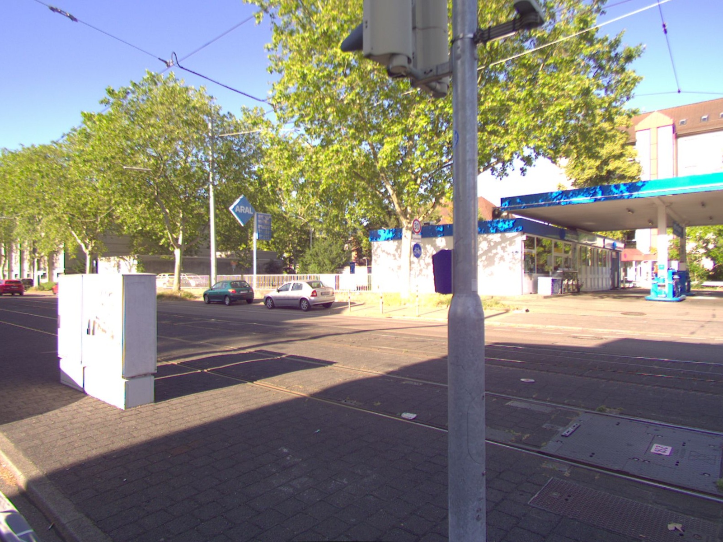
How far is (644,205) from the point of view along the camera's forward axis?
22617mm

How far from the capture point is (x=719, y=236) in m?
41.0

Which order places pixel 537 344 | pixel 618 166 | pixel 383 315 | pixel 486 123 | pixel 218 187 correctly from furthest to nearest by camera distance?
1. pixel 618 166
2. pixel 218 187
3. pixel 383 315
4. pixel 537 344
5. pixel 486 123

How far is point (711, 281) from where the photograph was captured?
44609mm

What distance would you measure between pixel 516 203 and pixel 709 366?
17.0m

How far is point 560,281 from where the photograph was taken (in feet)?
80.7

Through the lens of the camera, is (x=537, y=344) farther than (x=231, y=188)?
No

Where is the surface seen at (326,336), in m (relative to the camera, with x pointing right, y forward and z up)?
(-0.80, 10.07, -1.44)

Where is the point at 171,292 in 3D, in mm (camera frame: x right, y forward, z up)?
(-16086, 37537, -1802)

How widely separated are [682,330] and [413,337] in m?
7.88

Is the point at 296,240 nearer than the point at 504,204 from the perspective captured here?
No

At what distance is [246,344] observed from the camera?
9.15 meters

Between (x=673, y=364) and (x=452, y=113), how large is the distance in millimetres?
7058

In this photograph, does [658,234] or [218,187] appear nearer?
[218,187]

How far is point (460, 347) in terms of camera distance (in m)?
8.77

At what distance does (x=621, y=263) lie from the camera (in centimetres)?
4228

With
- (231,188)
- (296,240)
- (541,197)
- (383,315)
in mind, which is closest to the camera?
(383,315)

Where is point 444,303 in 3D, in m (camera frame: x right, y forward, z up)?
(3.65, 20.01, -1.40)

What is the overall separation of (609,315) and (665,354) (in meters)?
9.04

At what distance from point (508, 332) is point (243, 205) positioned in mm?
22591

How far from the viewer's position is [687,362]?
711 centimetres

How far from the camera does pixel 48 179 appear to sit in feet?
127

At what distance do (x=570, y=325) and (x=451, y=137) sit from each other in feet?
45.9
